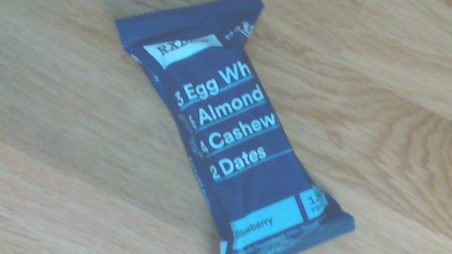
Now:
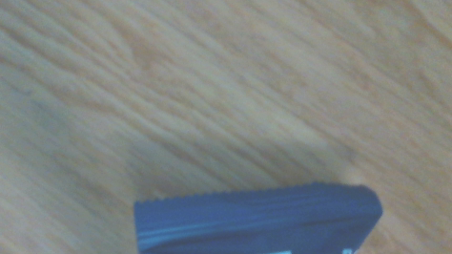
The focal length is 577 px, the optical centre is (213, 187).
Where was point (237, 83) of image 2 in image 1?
out of view
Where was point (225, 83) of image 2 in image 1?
out of view
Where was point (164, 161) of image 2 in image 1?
[129, 7]
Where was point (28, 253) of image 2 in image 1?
[56, 75]
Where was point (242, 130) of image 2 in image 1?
out of view
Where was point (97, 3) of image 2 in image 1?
out of view
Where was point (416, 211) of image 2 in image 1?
[289, 14]
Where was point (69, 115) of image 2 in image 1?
out of view
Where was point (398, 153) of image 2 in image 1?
out of view
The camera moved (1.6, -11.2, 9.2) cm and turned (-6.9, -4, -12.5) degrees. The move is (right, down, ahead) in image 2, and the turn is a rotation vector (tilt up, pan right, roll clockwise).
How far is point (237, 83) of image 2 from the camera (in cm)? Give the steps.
Match in image 1: out of view, so can't triangulate
Estimated depth ≈ 16.8 cm
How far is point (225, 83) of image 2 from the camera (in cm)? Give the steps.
Match in image 1: out of view, so can't triangulate
Estimated depth ≈ 16.8 cm
